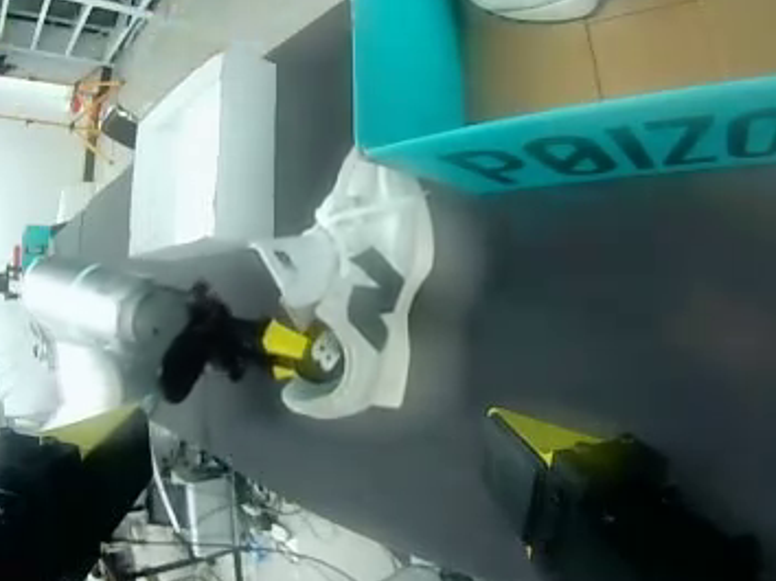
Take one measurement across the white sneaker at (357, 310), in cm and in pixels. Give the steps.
Physical size: about 22.9 cm
Edge pixels: (334, 187), (375, 404)
Apparent size = sqrt((375 - 334)^2 + (404 - 187)^2) = 221 px
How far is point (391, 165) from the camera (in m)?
0.336
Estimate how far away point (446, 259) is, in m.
0.446
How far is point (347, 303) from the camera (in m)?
0.430
